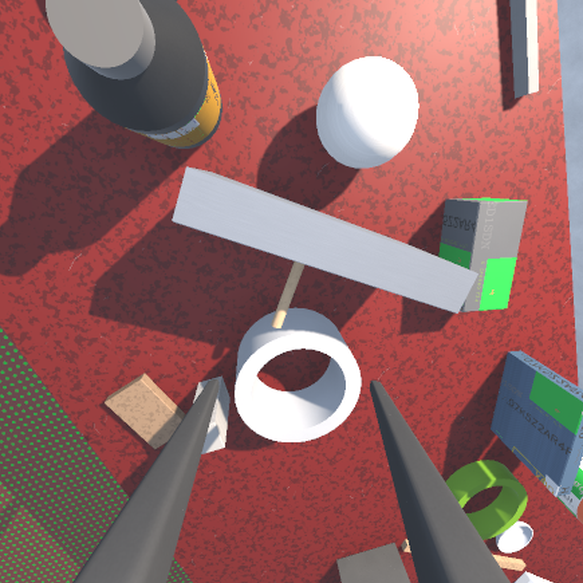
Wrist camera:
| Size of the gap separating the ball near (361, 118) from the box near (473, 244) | 7.2cm |
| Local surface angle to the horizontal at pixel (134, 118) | 55° |
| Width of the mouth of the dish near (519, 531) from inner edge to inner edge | 4.7cm |
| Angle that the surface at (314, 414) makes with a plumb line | 0° |
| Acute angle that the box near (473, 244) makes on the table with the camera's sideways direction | 89° |
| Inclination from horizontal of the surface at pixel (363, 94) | 24° |
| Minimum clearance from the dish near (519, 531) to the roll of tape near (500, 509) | 3.1cm |
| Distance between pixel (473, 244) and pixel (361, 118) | 13.3cm |
